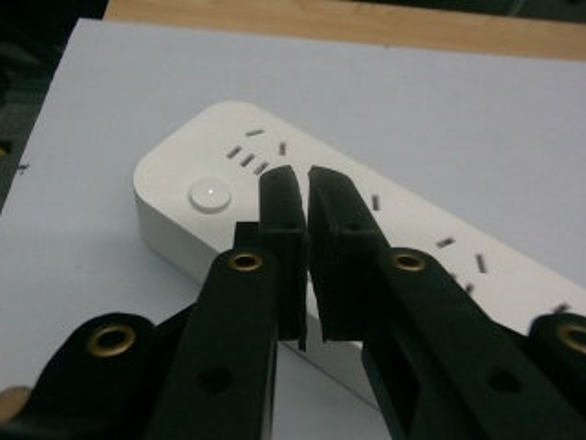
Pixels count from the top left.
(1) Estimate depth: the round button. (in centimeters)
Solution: 13.8 cm
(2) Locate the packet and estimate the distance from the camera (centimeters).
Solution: Not in view
